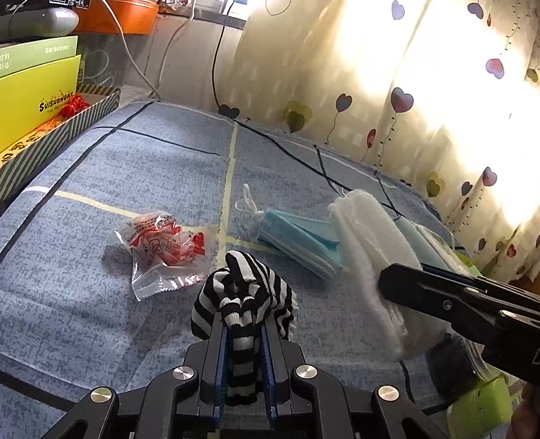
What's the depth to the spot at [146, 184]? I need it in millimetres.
It's about 241 mm away.
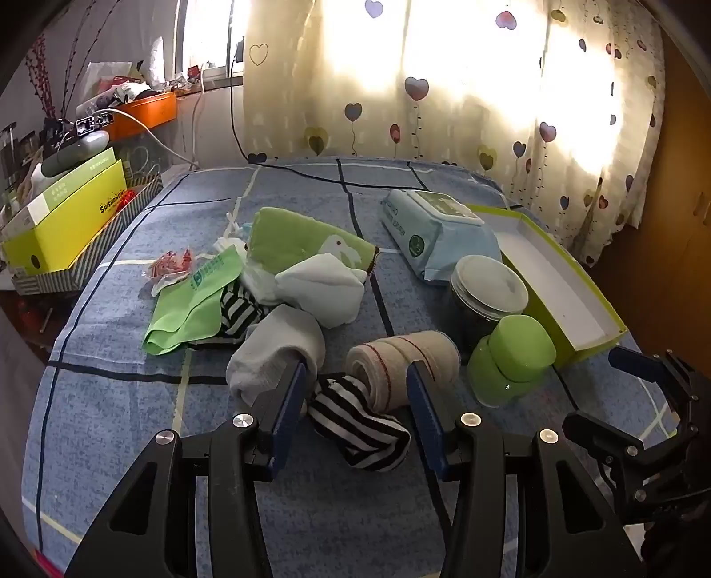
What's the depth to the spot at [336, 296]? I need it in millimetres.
It's about 193 mm away.
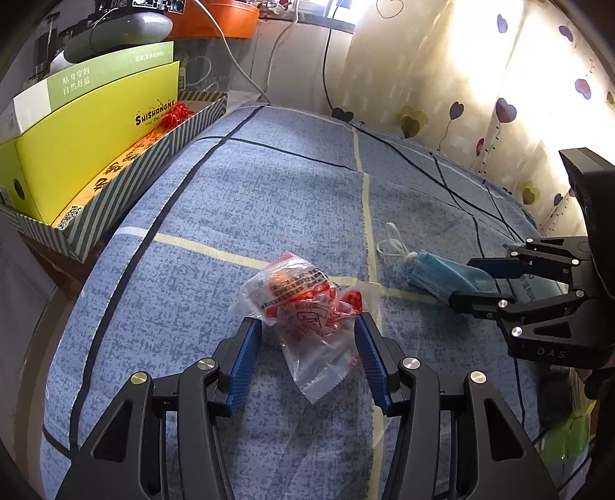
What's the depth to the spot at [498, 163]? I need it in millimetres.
It's about 428 mm away.
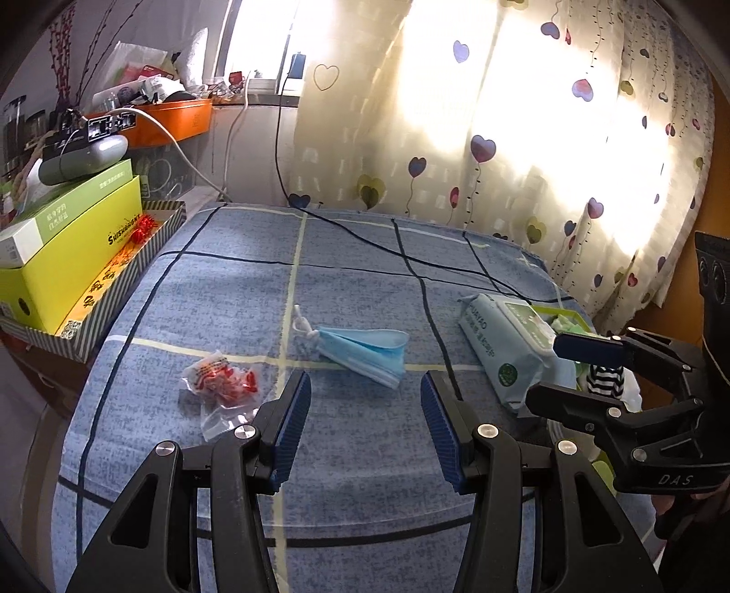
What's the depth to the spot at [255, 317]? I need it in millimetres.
It's about 278 mm away.
